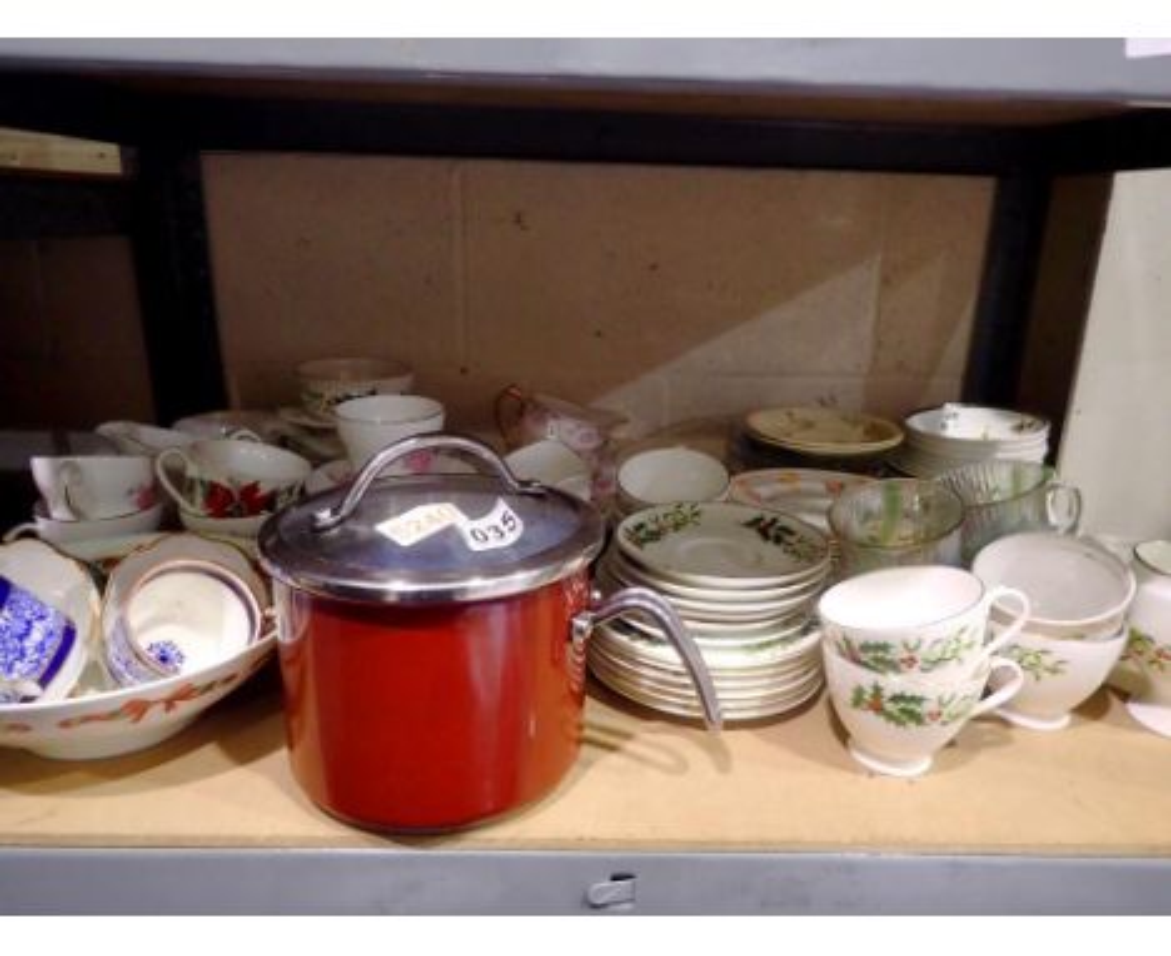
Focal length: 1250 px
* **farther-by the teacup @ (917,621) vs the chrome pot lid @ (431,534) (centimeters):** 10.8
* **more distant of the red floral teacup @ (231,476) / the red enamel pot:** red floral teacup
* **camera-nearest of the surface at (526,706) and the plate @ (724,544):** surface at (526,706)
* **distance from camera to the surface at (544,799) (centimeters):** 75.3
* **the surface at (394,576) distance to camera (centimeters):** 66.3
